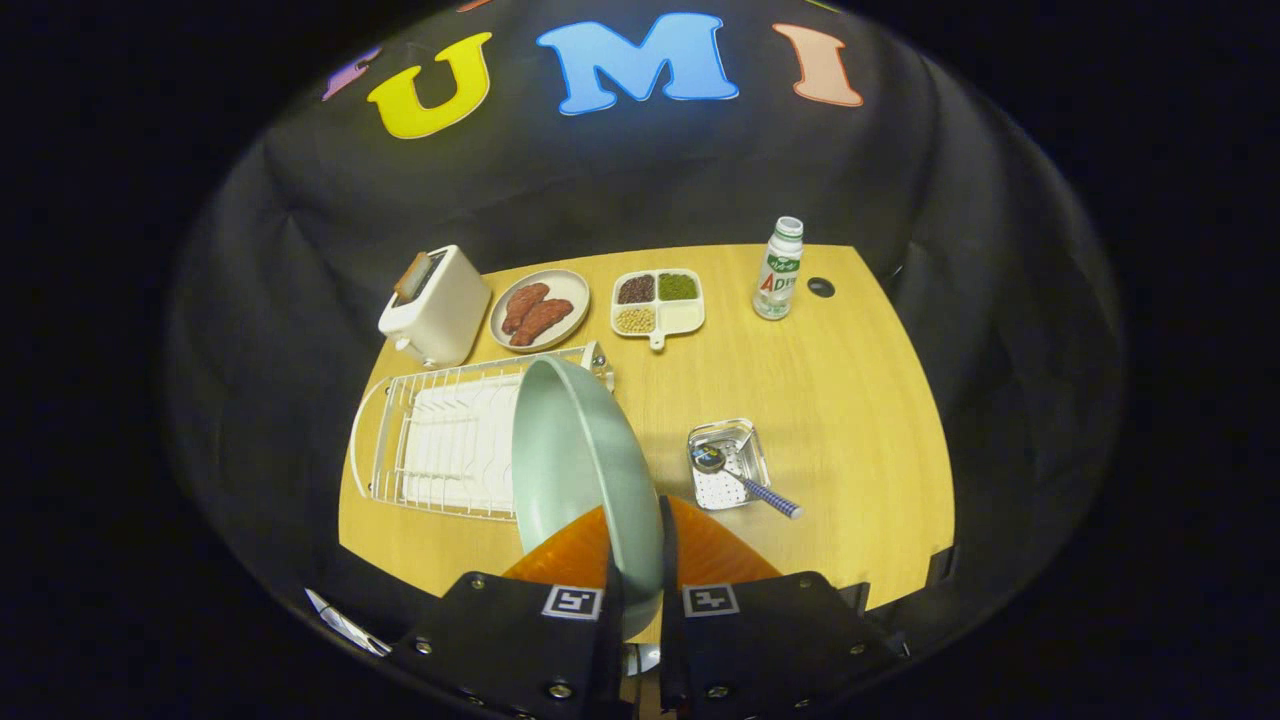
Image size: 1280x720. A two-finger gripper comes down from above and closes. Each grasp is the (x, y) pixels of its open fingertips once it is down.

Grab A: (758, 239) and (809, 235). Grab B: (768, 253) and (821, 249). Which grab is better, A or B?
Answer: A

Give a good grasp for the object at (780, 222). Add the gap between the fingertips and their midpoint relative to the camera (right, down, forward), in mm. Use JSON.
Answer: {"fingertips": [[757, 241], [816, 246]], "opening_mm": 84, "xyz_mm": [185, -199, 379]}

